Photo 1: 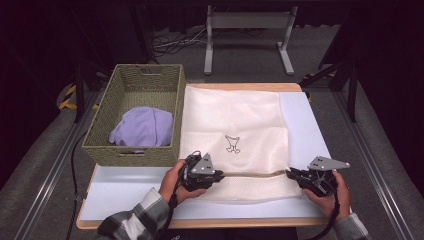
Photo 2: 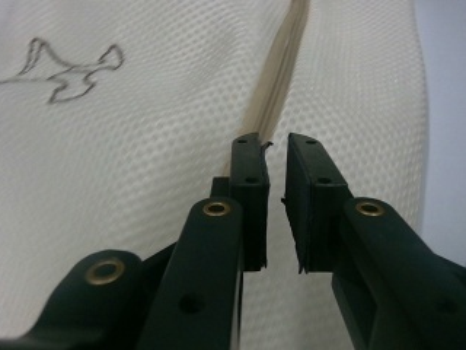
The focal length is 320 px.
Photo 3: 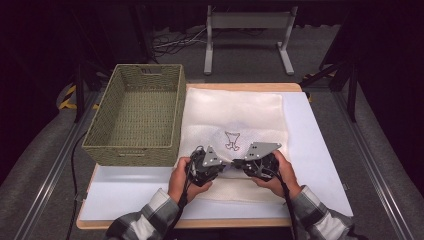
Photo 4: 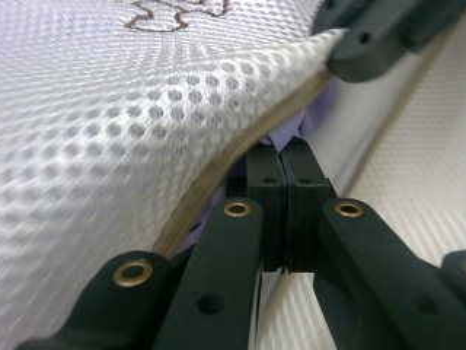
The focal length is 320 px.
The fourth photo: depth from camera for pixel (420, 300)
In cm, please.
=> 4.2 cm.
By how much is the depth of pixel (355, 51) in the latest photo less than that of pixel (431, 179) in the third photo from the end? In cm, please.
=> 6.1 cm.
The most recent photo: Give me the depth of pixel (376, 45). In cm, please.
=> 8.7 cm.
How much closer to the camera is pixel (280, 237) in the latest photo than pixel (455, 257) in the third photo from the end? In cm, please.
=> 5.7 cm.
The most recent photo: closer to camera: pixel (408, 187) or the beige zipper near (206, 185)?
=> The beige zipper near (206, 185).
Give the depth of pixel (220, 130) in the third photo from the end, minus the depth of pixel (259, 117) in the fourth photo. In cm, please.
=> 4.8 cm.
